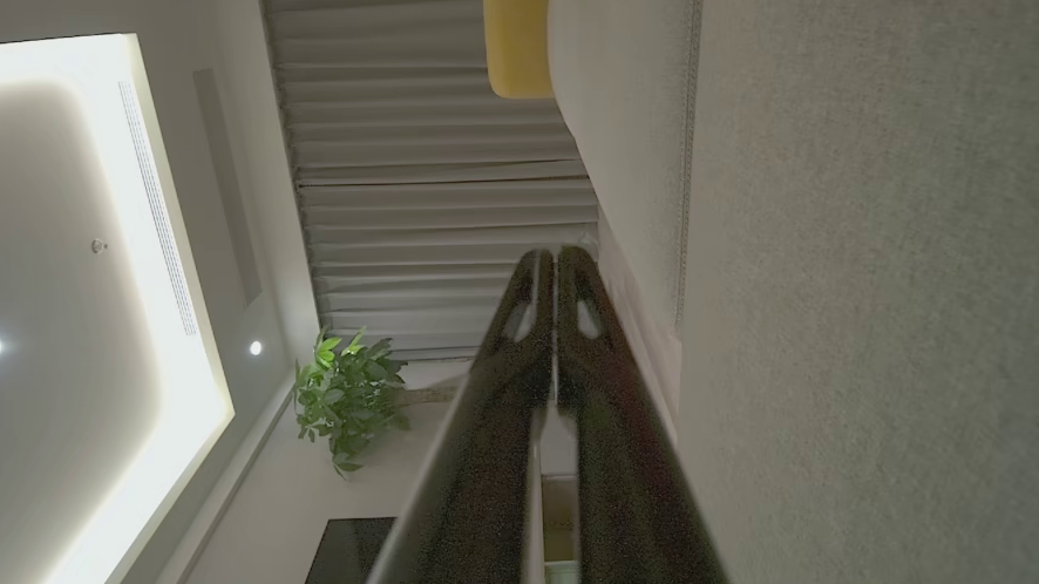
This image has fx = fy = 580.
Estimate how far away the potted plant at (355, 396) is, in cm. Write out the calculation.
True span: about 68.1 cm
Endpoints: (312, 441), (392, 359)
Span in the image = sqrt((392 - 312)^2 + (441 - 359)^2) = 115 px
Distance = focal length * true span / span in the image = 580 * 68.1 / 115 = 343.5 cm
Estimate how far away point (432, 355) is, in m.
4.369
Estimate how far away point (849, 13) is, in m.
0.191
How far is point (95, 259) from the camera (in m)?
2.632
